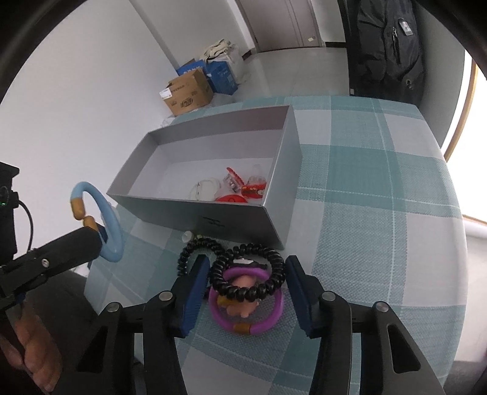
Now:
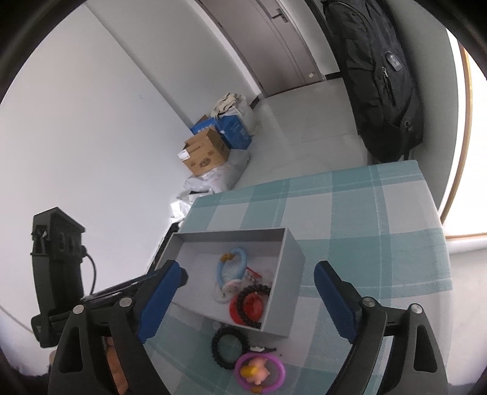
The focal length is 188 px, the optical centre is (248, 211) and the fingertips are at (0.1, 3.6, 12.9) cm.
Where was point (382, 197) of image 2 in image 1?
[385, 122]
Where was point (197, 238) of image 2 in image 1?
[175, 136]
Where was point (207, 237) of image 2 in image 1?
[188, 131]
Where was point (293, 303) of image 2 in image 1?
[291, 204]
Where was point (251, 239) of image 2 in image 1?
[244, 127]
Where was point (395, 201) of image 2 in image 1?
[398, 128]
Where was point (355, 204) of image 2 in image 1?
[356, 122]
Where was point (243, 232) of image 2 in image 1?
[236, 116]
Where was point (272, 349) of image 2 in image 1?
[263, 265]
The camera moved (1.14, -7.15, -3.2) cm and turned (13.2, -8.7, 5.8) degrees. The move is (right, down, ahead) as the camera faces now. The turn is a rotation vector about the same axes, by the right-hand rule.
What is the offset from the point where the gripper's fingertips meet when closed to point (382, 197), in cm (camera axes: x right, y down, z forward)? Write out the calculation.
In image 1: (385, 122)
Lens distortion: too large to triangulate
Depth ≈ 19.3 cm
Right of the camera ≈ 16.9 cm
Down from the camera ≈ -1.7 cm
Offset = (right, down, depth) - fingertips = (16.9, -1.7, 19.3) - (0.1, 3.6, 12.9) = (16.8, -5.3, 6.4) cm
Between the fingers? no
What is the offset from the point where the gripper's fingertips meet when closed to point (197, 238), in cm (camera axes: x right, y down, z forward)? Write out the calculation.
In image 1: (175, 136)
Lens distortion: too large to triangulate
Depth ≈ 25.4 cm
Right of the camera ≈ -7.2 cm
Down from the camera ≈ 3.8 cm
Offset = (right, down, depth) - fingertips = (-7.2, 3.8, 25.4) - (0.1, 3.6, 12.9) = (-7.3, 0.2, 12.5) cm
Between the fingers? no
